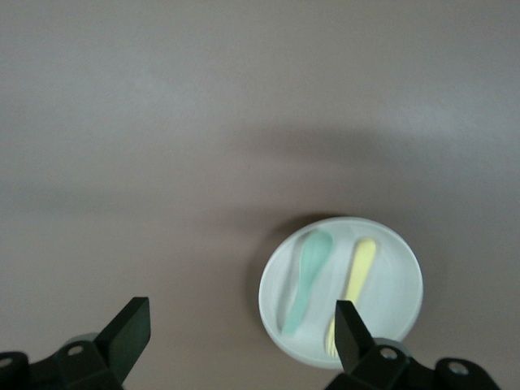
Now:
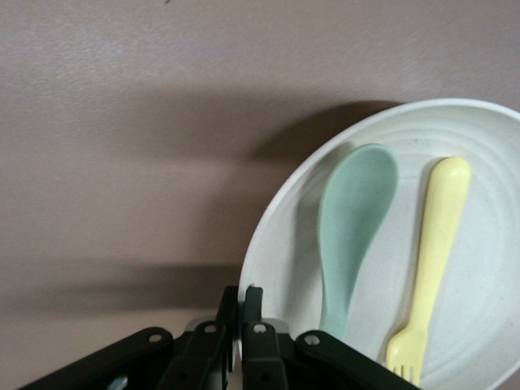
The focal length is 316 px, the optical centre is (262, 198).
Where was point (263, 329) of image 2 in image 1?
on the gripper
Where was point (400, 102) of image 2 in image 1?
[341, 202]
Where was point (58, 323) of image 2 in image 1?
[194, 286]
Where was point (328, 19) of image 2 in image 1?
[309, 172]
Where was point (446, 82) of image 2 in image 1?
[363, 194]
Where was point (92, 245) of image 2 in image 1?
[211, 255]
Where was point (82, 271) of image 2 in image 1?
[206, 265]
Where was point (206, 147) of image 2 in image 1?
[258, 218]
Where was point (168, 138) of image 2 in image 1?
[244, 215]
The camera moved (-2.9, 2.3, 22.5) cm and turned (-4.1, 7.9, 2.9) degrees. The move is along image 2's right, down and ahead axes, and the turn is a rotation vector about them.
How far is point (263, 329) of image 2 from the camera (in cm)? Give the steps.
In image 1: it moves with the camera, so can't triangulate
Depth: about 11.8 cm
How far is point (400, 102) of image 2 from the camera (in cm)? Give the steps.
In image 1: (341, 202)
Lens distortion: small
Without the rotation = (341, 202) rotated by (4.1, -7.9, -2.9) degrees = (296, 177)
Disparity in x = 296 - 400 = -104 px
Pixels from centre = 296 - 262 = 34 px
Depth = (focal length * move right - pixels from centre * move ahead) / disparity = (316 * (-2.9) - 34 * 22.5) / (-104) = (-916.4 - 765) / (-104) = -1681.4 / (-104) = 16.2 cm
